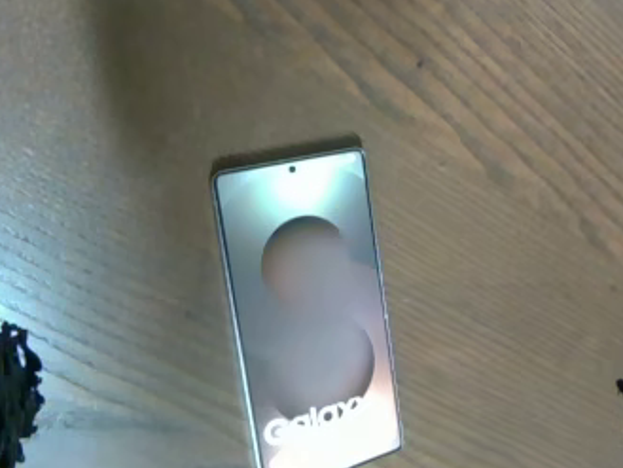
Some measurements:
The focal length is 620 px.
How far should I advance the hand so its fingertips are level with the phone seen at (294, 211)?
=> Looks like 0.183 m.
What direction, left or right, puts the gripper in line with the phone?
=> Looks like left.
